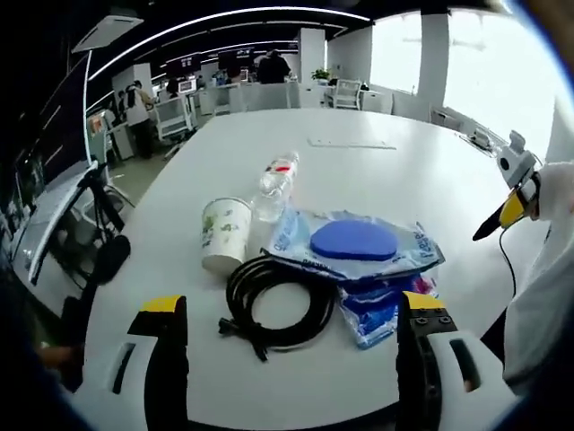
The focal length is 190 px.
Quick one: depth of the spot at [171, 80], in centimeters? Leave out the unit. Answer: 193.6
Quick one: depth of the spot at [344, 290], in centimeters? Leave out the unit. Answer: 17.2
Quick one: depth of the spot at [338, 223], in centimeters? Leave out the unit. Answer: 25.8
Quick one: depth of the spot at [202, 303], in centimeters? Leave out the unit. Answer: 19.1
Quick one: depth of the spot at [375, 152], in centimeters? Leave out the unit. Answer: 50.3
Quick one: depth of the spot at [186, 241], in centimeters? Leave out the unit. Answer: 26.4
